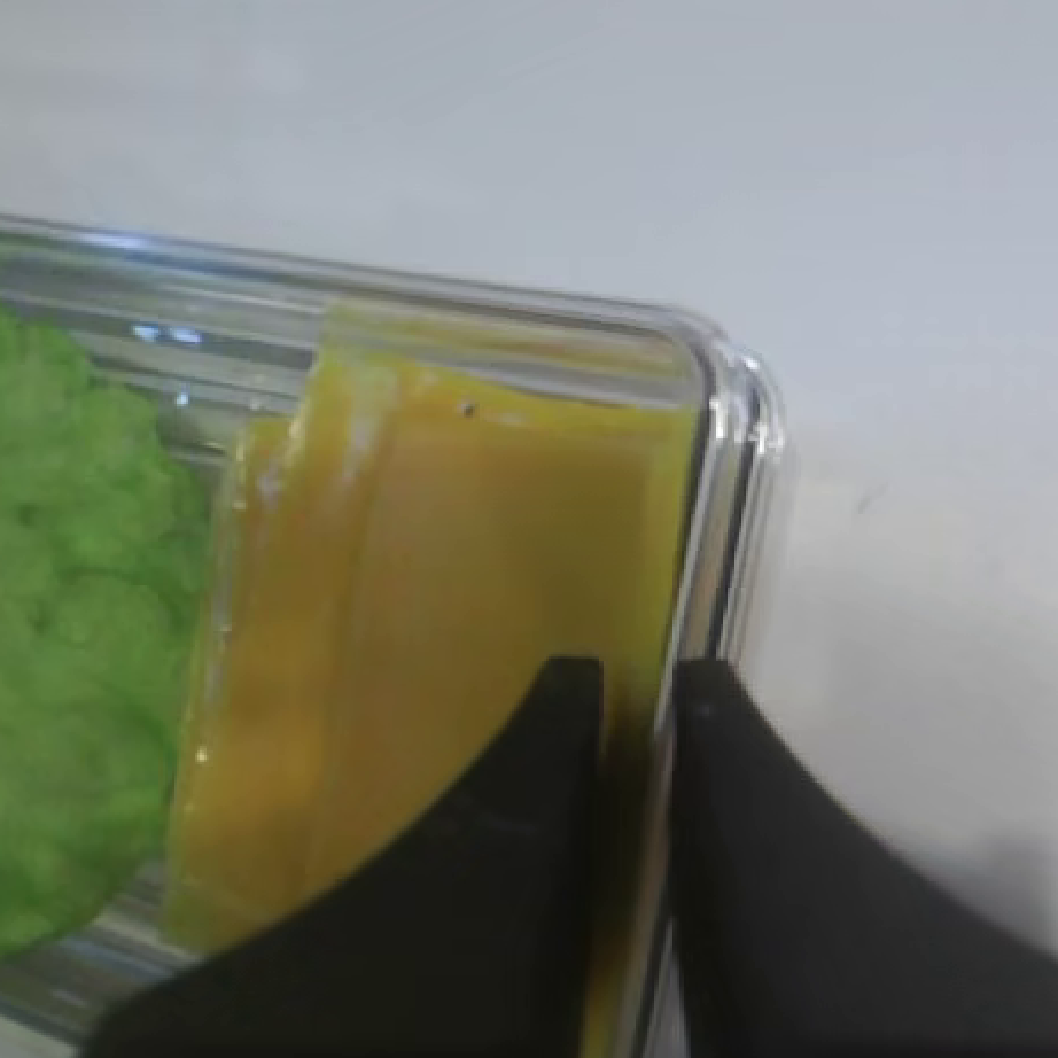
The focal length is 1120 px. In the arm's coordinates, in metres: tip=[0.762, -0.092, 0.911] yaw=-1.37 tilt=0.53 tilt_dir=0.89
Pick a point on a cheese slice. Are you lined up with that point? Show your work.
Cheese slice: pixel (441, 618)
Where the gripper would land: (782, 729)
Gap right in the image ≈ -0.040 m
Gap up in the image ≈ 0.018 m
Image right, in the arm's axes = (cos(yaw), sin(yaw)) = (cos(-1.37), sin(-1.37)) = (0.199, -0.980)
Image up, in the arm's axes = (-sin(yaw), cos(yaw)) = (0.980, 0.199)
Move = gap right × image right + gap up × image up = -0.040 × (0.199, -0.980) + 0.018 × (0.980, 0.199) = (0.010, 0.043) m
Target = tip + move = (0.762, -0.092) + (0.010, 0.043) = (0.772, -0.049) m
Length of the move = √(0.010² + 0.043²) = 0.044 m
Lined up (within 0.02 m)? 0.044 ≥ 0.02, so no
